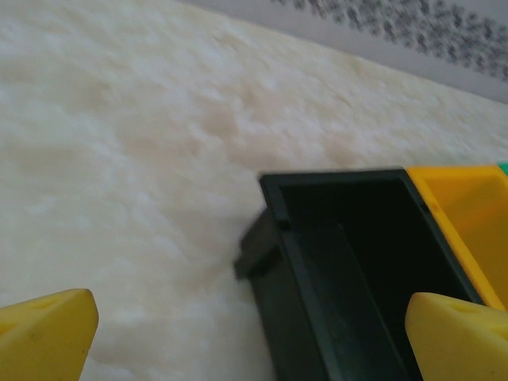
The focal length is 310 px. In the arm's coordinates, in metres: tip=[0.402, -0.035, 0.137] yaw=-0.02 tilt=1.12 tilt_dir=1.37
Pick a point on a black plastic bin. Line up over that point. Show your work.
Black plastic bin: at (339, 250)
Spot straight below the gripper: (180, 362)
Offset right in the image ~ 0.122 m
Offset up in the image ~ 0.089 m
Image right, in the arm's axes = (cos(yaw), sin(yaw)) = (cos(-0.02), sin(-0.02)) = (1.000, -0.020)
Image up, in the arm's axes = (-sin(yaw), cos(yaw)) = (0.020, 1.000)
Move = offset right * image right + offset up * image up = 0.122 * (1.000, -0.020) + 0.089 * (0.020, 1.000) = (0.124, 0.087) m
Target = tip + move = (0.402, -0.035) + (0.124, 0.087) = (0.526, 0.052) m
Length of the move = sqrt(0.124**2 + 0.087**2) = 0.151 m
Lined up before the move (within 0.02 m)? 0.151 >= 0.02, so no
